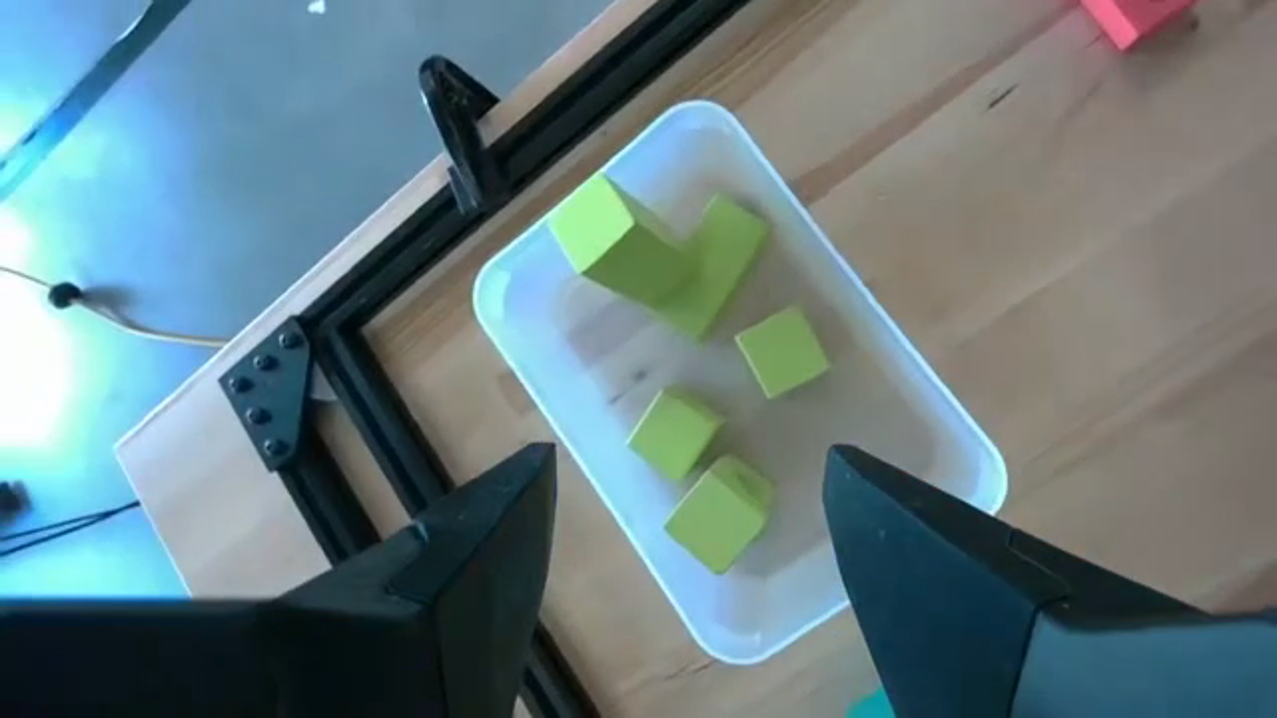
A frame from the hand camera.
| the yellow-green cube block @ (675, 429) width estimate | 3.0 cm |
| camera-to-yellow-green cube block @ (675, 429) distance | 27.8 cm |
